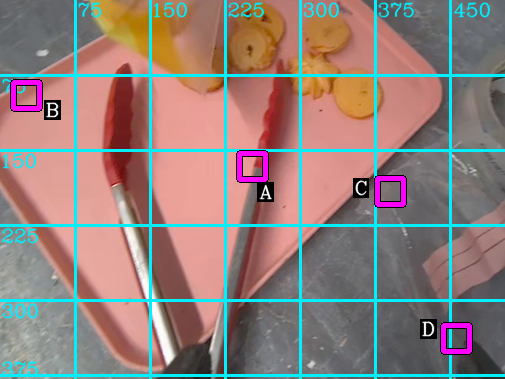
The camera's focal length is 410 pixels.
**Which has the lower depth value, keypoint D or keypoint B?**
keypoint D

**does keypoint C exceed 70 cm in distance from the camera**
nope

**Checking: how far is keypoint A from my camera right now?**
~31.6 cm

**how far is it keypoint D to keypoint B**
~35.2 cm

